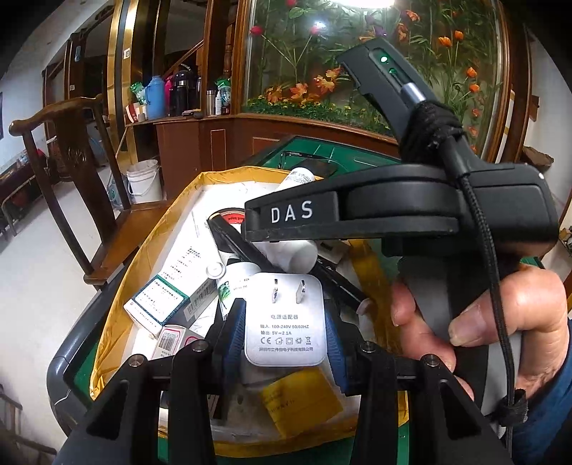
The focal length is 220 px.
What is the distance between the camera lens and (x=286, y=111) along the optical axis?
120.2 cm

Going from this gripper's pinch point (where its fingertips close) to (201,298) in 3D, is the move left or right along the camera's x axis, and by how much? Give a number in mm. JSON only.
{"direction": "left", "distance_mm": 60}

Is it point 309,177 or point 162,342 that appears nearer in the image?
point 162,342

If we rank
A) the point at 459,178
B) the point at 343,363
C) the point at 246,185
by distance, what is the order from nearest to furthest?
1. the point at 459,178
2. the point at 343,363
3. the point at 246,185

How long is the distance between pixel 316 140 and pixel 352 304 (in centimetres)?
64.4

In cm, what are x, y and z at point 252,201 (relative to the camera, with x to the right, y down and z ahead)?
(-1.3, -1.9, 9.2)

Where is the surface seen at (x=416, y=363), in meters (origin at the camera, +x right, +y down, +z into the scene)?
(0.053, 0.046, 0.066)

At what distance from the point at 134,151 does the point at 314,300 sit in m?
2.13

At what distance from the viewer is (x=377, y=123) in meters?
1.12

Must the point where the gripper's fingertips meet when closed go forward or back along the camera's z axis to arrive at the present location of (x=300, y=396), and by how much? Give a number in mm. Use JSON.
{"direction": "back", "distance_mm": 23}

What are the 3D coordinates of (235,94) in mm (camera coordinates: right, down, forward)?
(-309, -1007, 1169)

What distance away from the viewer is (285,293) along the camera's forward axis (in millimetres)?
116

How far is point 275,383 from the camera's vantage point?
0.11 meters

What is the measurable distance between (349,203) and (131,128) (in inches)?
81.85

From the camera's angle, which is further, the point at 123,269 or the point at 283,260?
the point at 123,269

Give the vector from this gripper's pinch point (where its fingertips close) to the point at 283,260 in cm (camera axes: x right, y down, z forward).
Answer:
(0.1, -2.6, 1.0)

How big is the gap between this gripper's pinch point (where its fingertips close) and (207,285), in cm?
6.1

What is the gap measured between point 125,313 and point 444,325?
19.0cm

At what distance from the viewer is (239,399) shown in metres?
0.12

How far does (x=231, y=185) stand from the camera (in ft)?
0.96

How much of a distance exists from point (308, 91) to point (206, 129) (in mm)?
701

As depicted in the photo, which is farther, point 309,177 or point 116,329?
point 309,177

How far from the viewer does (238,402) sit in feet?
0.37

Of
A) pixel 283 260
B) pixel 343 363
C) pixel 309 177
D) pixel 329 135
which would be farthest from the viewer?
pixel 329 135

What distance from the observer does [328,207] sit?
0.07 metres

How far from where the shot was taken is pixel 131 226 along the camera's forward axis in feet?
2.16

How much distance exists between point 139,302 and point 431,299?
0.549ft
